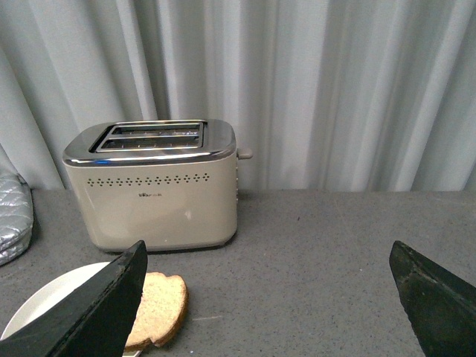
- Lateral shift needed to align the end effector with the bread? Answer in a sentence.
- The sideways correction needed to align the end effector with the bread is 10.2 cm left.
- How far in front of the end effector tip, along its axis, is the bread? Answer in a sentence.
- The approach-axis offset between the TCP and the bread is 16.1 cm.
